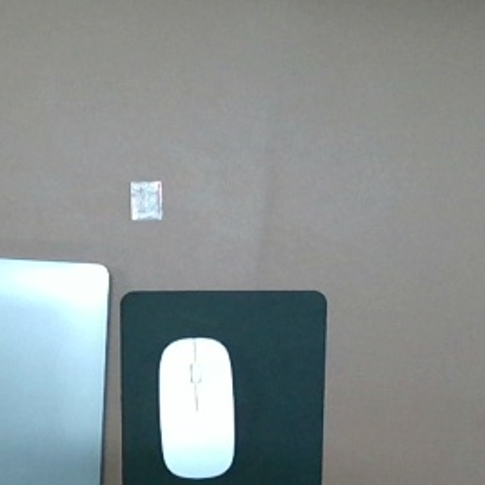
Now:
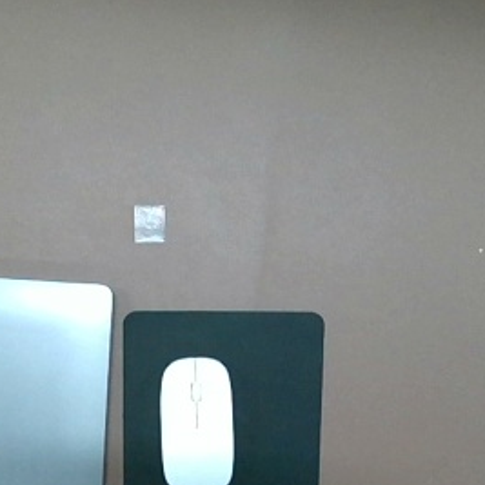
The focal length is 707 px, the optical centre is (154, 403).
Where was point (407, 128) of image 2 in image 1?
[412, 99]
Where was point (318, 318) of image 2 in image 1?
[321, 297]
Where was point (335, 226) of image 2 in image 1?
[337, 201]
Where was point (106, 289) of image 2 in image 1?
[102, 269]
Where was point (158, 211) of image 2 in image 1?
[155, 188]
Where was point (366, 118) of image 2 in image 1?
[368, 90]
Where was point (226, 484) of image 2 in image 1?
[227, 467]
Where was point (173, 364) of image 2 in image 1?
[172, 345]
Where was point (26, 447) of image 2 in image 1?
[22, 432]
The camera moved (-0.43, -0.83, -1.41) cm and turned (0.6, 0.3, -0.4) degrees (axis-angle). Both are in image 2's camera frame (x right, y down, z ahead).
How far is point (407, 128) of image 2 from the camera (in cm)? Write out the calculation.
In image 1: (412, 99)
Lens distortion: small
Corrected for the turn = (412, 99) rotated by (-0.6, -0.3, 0.4) degrees = (409, 110)
Parallax in y = 110 - 128 = -18 px
Pixels from centre = 110 - 403 = -293 px
Depth = (focal length * move down - pixels from centre * move ahead) / parallax = (707 * (-0.83) - (-293) * (-1.41)) / (-18) = (-586.81 - 413.13) / (-18) = -999.94 / (-18) = 55.6 cm
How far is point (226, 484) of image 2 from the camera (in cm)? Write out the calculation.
In image 1: (227, 467)
Lens distortion: small
Corrected for the turn = (227, 467) rotated by (-0.6, -0.3, 0.4) degrees = (223, 475)
Parallax in y = 475 - 484 = -9 px, too small to triangulate
Depth ≈ 58.8 cm
